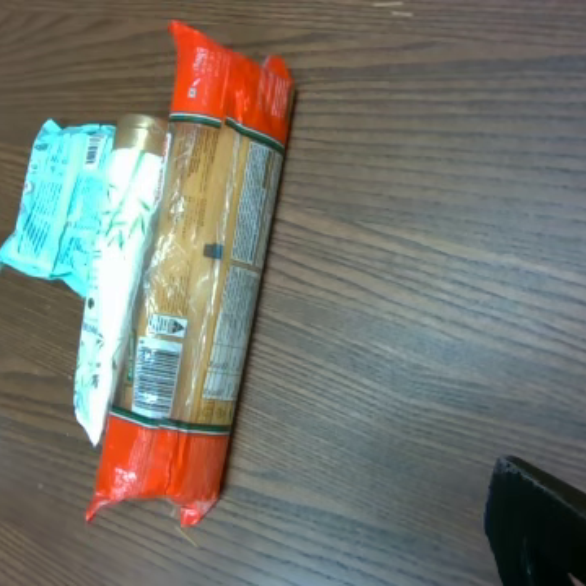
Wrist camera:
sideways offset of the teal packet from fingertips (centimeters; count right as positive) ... -13.2
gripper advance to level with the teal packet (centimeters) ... 28.4
